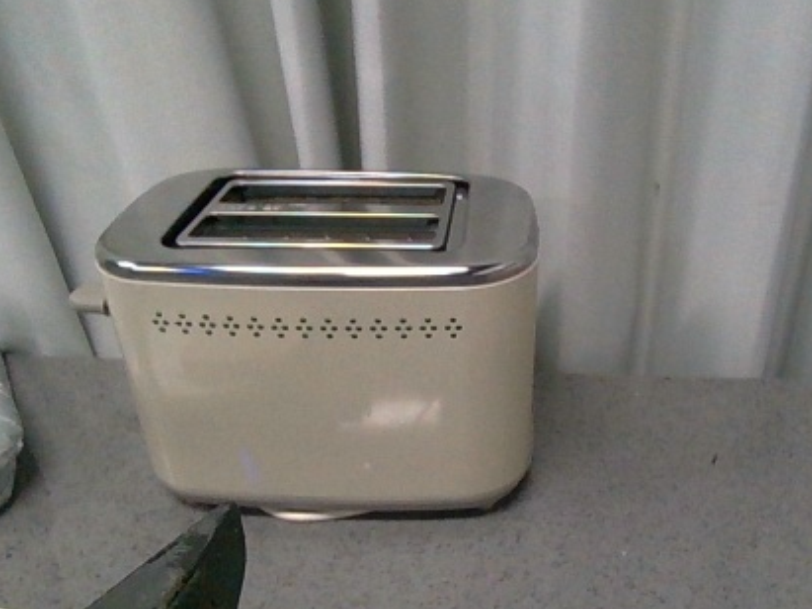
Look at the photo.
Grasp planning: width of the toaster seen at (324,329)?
0.24 meters wide.
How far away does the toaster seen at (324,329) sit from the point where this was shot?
The toaster seen at (324,329) sits about 0.43 meters away.
